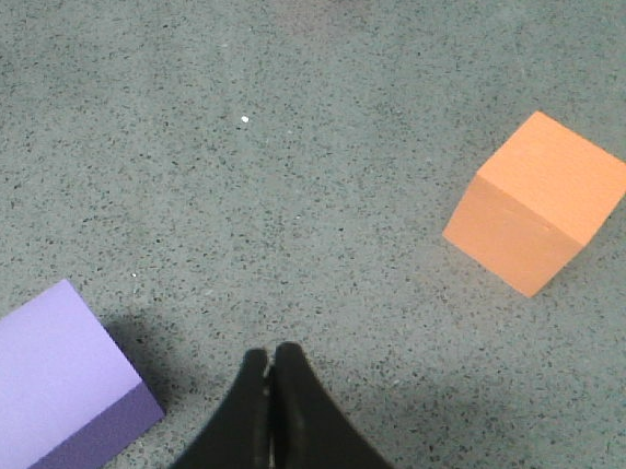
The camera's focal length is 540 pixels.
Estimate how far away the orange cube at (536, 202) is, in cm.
27.7
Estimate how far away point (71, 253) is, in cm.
31.0
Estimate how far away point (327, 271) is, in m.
0.308
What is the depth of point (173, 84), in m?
0.377
